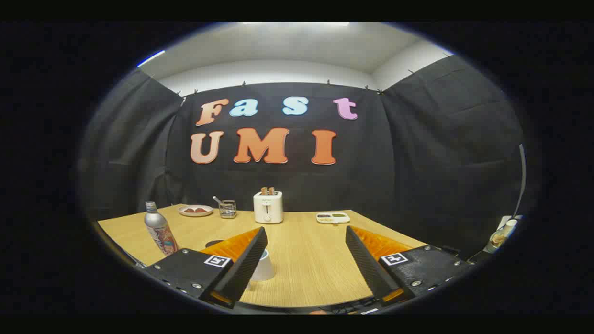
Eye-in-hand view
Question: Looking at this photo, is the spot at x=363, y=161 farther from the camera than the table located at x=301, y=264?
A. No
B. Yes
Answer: B.

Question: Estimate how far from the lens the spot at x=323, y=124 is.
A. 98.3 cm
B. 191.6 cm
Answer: A.

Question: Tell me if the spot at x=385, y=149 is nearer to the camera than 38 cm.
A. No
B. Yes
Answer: A.

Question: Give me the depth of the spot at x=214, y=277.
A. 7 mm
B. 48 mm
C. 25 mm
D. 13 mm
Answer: B.

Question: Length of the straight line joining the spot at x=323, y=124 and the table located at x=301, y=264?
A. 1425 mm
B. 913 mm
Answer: B.

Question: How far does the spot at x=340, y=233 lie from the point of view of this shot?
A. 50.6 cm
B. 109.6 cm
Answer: A.

